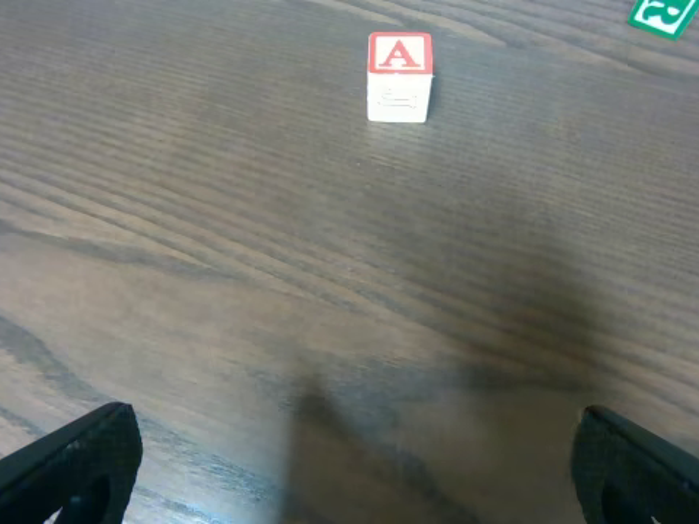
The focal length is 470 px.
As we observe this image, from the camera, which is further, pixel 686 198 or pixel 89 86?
pixel 89 86

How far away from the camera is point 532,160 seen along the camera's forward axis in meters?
0.228

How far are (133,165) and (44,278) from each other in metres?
0.067

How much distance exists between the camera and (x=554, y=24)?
27.3 centimetres

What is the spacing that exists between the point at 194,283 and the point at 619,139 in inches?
8.46

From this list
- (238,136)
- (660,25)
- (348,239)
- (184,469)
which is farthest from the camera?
(660,25)

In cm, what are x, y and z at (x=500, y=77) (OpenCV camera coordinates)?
(8.1, -10.0, 25.5)

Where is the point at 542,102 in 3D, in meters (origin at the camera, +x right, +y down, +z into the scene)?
(0.101, -0.083, 0.245)

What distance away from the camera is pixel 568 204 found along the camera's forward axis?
21.6cm

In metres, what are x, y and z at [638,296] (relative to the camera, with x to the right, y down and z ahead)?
(0.120, 0.014, 0.194)

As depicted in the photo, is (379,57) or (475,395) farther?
(379,57)

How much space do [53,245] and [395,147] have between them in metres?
0.166

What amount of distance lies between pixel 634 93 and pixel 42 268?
0.992 feet

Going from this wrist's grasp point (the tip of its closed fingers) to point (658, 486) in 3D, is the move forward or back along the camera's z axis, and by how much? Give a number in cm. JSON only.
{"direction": "back", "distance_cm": 2.6}

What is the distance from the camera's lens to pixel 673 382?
0.178m

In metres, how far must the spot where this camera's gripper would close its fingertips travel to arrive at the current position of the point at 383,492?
0.084

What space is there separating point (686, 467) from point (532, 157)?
18.5cm

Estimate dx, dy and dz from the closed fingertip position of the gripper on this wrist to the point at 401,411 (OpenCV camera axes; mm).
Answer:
(20, 22, 81)

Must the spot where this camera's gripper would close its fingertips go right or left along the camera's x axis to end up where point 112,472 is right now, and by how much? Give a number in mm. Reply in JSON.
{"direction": "left", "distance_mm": 43}

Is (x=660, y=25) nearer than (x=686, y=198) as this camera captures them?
No

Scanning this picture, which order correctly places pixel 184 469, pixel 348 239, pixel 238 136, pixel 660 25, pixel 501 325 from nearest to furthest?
pixel 184 469 → pixel 501 325 → pixel 348 239 → pixel 238 136 → pixel 660 25

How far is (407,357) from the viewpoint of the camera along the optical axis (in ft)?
0.609

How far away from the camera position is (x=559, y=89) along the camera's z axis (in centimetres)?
24.9

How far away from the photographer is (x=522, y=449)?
6.65 inches

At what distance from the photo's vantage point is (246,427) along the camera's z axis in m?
0.175

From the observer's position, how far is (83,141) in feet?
0.792

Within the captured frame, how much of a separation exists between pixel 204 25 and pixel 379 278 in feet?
0.643
